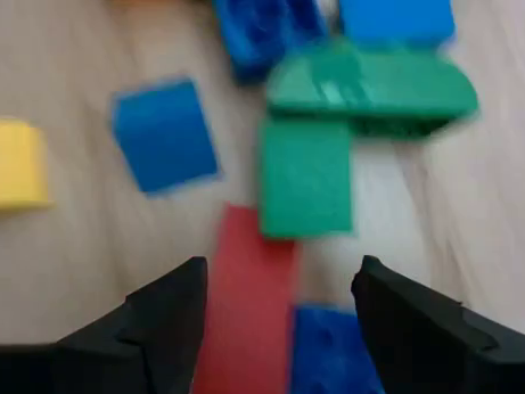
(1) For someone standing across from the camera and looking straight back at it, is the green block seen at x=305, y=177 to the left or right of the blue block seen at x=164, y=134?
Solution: Left.
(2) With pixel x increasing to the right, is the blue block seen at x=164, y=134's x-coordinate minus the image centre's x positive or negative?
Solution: Negative.
